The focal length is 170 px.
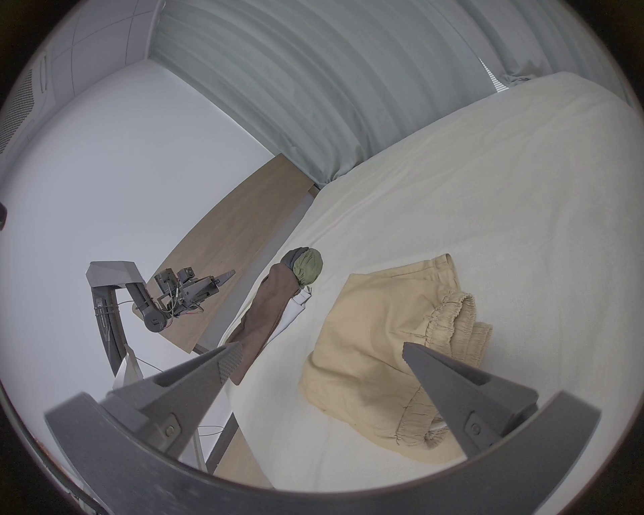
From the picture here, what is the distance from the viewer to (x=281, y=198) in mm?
1217

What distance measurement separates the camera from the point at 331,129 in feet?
3.345

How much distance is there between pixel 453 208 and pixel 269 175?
4.043 ft

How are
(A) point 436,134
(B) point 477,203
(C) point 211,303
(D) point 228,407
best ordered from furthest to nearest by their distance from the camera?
(C) point 211,303
(A) point 436,134
(D) point 228,407
(B) point 477,203

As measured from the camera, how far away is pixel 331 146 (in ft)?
3.674

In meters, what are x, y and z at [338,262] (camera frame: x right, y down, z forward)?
(0.049, 0.012, 0.487)

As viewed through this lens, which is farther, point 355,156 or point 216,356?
point 355,156

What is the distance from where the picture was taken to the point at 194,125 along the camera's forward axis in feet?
3.073

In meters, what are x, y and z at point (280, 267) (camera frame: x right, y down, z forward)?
(-0.148, 0.033, 0.632)

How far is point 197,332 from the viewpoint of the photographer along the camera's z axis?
2.459 feet

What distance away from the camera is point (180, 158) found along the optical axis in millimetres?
869

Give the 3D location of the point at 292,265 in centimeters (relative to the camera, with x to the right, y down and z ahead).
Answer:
(-10.0, 2.5, 61.1)

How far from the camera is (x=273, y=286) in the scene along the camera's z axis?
58.3cm

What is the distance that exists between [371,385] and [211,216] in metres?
1.108

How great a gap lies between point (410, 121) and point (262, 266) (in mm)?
1266

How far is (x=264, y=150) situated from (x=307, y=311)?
1408mm

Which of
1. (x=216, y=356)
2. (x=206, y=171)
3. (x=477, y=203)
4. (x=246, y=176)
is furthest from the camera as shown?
(x=246, y=176)

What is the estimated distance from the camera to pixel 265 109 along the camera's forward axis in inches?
39.94

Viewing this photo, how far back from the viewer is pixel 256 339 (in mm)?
483

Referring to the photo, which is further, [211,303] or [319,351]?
[211,303]

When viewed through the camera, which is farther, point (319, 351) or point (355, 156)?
point (355, 156)

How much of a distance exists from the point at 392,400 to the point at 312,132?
1.424m

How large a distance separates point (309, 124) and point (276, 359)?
53.70 inches
